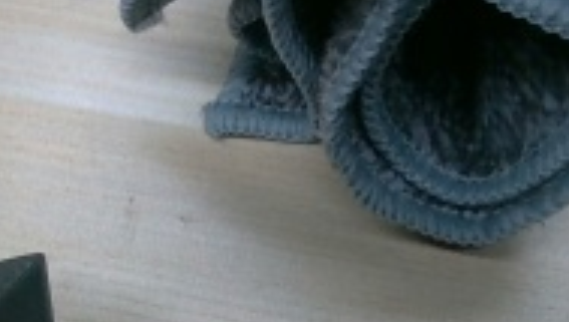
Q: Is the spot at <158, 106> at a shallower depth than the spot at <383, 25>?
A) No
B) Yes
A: A
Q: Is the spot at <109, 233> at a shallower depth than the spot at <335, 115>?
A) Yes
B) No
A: B
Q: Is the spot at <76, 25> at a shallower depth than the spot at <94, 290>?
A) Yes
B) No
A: B
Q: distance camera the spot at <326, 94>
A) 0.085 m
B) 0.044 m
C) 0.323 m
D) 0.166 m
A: A
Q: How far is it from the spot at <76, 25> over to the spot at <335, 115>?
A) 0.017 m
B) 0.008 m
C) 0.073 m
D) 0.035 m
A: C
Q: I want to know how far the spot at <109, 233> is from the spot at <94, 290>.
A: 0.010 m
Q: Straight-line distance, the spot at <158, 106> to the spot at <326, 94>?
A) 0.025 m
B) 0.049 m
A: B
